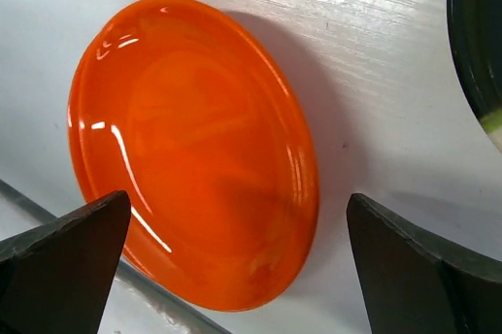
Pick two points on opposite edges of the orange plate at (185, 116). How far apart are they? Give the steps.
Real span ≈ 14.9 cm
Edge pixels: (107, 24), (287, 285)
Apparent span = √((287 − 107)² + (285 − 24)²) = 317 px
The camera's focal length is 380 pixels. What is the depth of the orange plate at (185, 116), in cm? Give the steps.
Depth = focal length × real span ÷ apparent span = 380 × 14.9 ÷ 317 = 17.9 cm
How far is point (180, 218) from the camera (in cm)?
21.2
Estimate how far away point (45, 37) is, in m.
0.24
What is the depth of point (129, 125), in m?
0.21
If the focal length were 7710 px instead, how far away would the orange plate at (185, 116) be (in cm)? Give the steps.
Depth = focal length × real span ÷ apparent span = 7710 × 14.9 ÷ 317 = 362.4 cm
